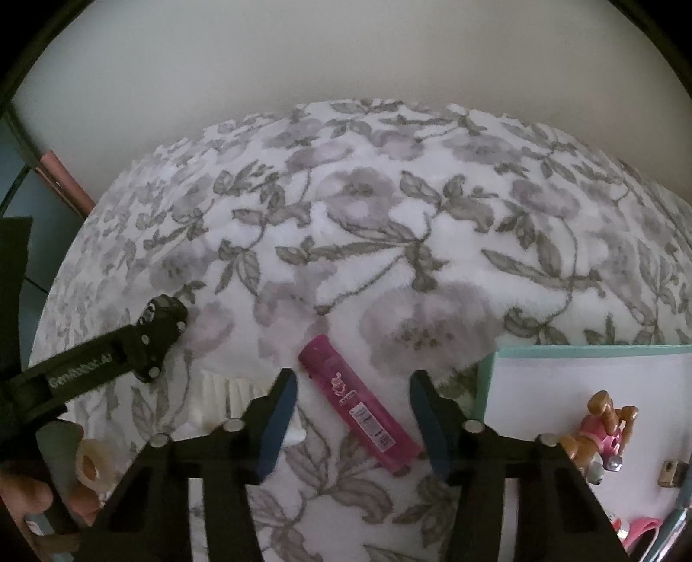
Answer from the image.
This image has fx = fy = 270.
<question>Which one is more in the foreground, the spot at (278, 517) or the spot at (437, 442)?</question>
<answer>The spot at (437, 442) is closer to the camera.</answer>
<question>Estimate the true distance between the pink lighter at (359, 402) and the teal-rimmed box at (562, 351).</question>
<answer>approx 10.3 cm</answer>
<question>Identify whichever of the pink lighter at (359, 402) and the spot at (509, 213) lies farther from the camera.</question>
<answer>It would be the spot at (509, 213).</answer>
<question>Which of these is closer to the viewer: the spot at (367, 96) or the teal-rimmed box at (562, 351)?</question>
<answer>The teal-rimmed box at (562, 351) sits closer.</answer>
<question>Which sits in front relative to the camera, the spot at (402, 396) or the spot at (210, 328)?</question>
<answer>The spot at (402, 396).</answer>
